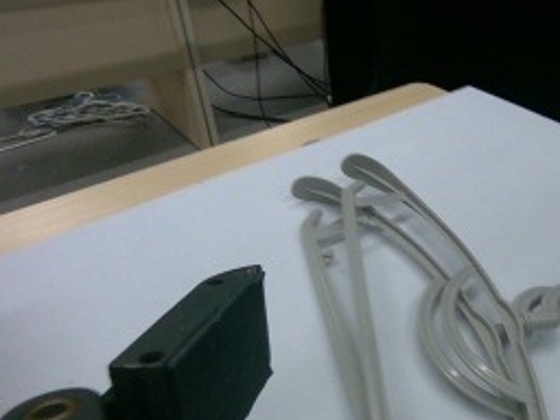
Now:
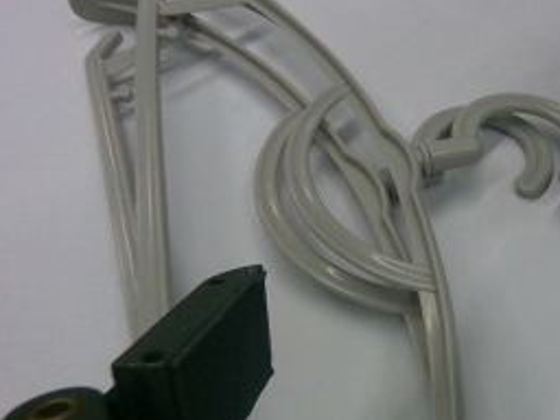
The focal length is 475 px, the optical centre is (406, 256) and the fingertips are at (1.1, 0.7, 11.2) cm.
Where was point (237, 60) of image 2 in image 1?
[397, 237]
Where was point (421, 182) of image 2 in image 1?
[524, 336]
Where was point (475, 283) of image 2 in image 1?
[558, 405]
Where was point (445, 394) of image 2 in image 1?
out of view
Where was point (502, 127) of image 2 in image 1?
out of view
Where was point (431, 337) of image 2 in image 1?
out of view
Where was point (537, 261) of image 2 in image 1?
out of view
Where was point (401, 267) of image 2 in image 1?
[511, 385]
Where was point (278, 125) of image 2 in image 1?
[428, 287]
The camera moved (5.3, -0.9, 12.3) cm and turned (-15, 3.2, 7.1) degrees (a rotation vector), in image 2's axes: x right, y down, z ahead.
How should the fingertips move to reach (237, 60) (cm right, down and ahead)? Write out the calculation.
Same point in image 1: (397, 237)
Lens distortion: small
Corrected for the turn = (397, 237) rotated by (15, -3.2, -7.1) degrees = (359, 111)
Shift in x = 359 - 237 = 122 px
Pixels from centre = 359 - 406 = -47 px
Depth = (focal length * move right - pixels from centre * move ahead) / shift = (475 * 5.3 - (-47) * 12.3) / 122 = (2517.5 - (-578.1)) / 122 = 3095.6 / 122 = 25.4 cm
Right of the camera = (x - centre x) * depth / focal length = (237 - 406) * 25.4 / 475 = -9.0 cm
Down from the camera = (y - centre y) * depth / focal length = (60 - 256) * 25.4 / 475 = -10.5 cm
From the fingertips = (right, down, depth) - fingertips = (-9.0, -10.5, 25.4) - (1.1, 0.7, 11.2) = (-10.1, -11.2, 14.2) cm
Between the fingers? no
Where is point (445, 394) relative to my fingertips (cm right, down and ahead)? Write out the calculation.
Same point in image 1: out of view, so can't triangulate
Estimated depth ~ 15.1 cm
Right of the camera = (x - centre x) * depth / focal length = (445 - 406) * 15.1 / 475 = 1.2 cm
Down from the camera = (y - centre y) * depth / focal length = (394 - 256) * 15.1 / 475 = 4.4 cm
From the fingertips = (right, down, depth) - fingertips = (1.2, 4.4, 15.1) - (1.1, 0.7, 11.2) = (0.1, 3.7, 3.9) cm
Between the fingers? no
